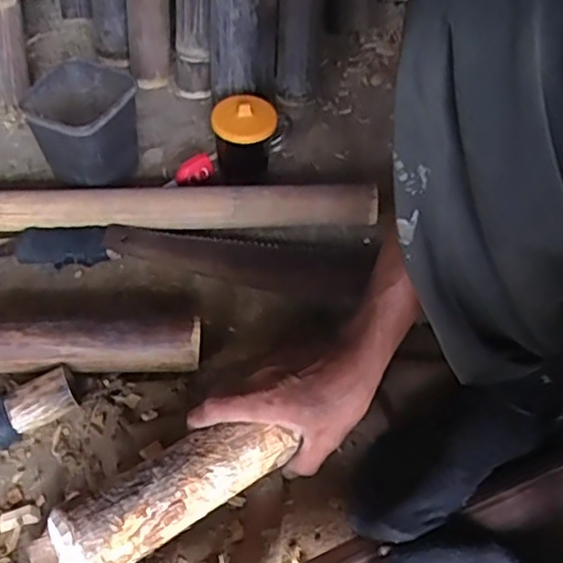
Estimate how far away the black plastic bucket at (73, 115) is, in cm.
78.9
